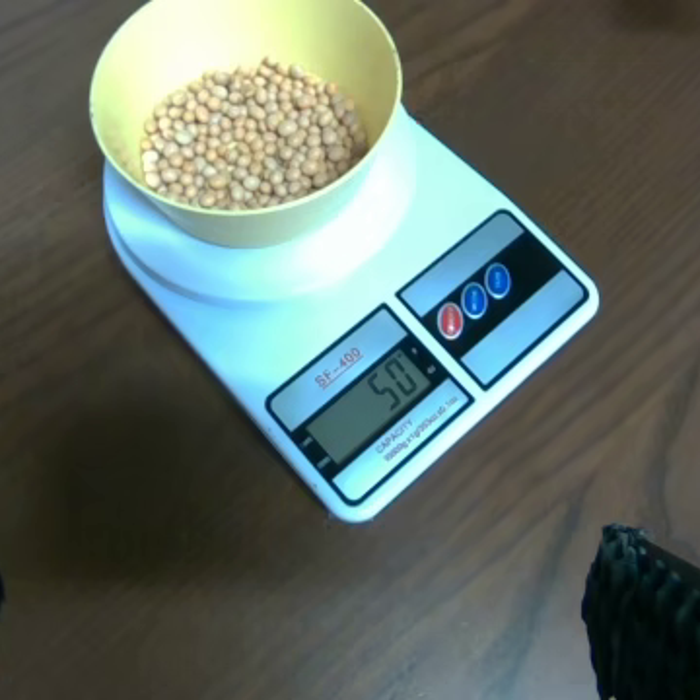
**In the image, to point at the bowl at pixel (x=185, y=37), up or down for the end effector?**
up

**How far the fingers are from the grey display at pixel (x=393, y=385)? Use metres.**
0.169 m

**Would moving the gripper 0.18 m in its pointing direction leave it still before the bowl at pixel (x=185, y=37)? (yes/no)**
yes

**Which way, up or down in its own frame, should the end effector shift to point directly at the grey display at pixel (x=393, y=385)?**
down

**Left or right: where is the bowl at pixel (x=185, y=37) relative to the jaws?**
left

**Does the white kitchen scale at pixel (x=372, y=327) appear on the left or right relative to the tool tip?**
right

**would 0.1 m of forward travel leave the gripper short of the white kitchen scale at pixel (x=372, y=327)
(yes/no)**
yes

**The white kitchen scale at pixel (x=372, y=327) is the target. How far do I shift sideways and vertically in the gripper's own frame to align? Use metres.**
0.032 m to the right; 0.036 m down

